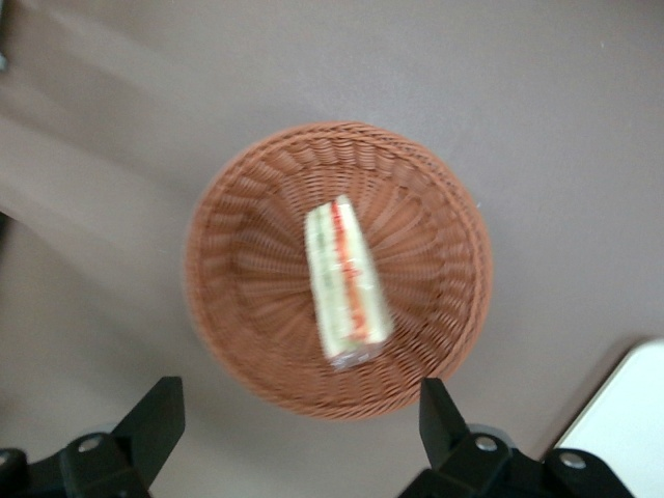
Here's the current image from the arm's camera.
Need the left-right offset of the basket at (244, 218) wrt the fingertips. Use a full sentence.
Answer:
Compared with the fingertips, the basket sits off to the side by 7.9 cm to the left.
Need the left-right offset of the sandwich wrt the fingertips. Use a full sentence.
Answer:
Compared with the fingertips, the sandwich sits off to the side by 2.3 cm to the right.
Before grasping, in my camera's picture, do I need to go up or down to point straight at the basket? Use a full sentence.
Answer:
Going by the hand-eye camera, the hand must shift toward the basket up.
Robot, how far forward along the tool axis is the sandwich from your fingertips? Use a full sentence.
Answer:
For the fingertips to be even with the sandwich, the arm must advance 17.5 cm.
Is the basket still farther away than 50 cm along the line the tool tip is pointing? Yes or no?
Answer:
No
